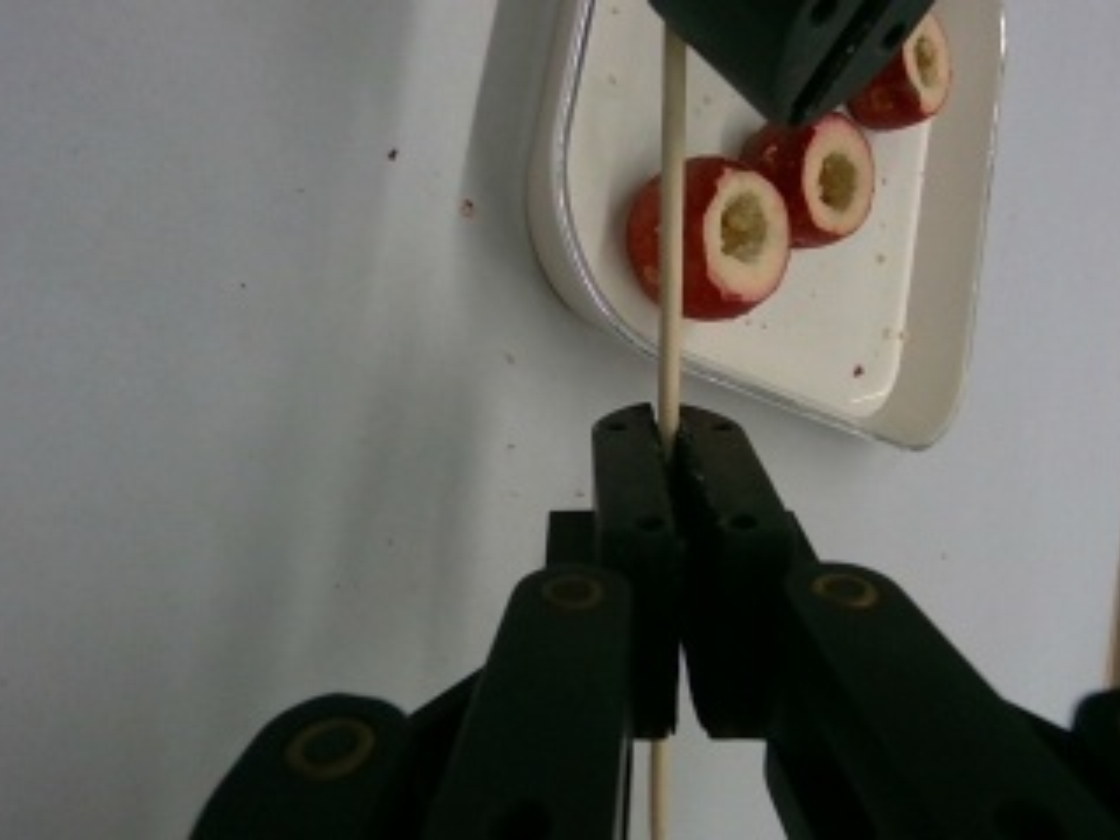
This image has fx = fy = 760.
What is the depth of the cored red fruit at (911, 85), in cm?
20.4
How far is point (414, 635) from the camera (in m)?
0.125
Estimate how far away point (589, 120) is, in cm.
14.2
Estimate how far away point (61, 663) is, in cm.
9.2
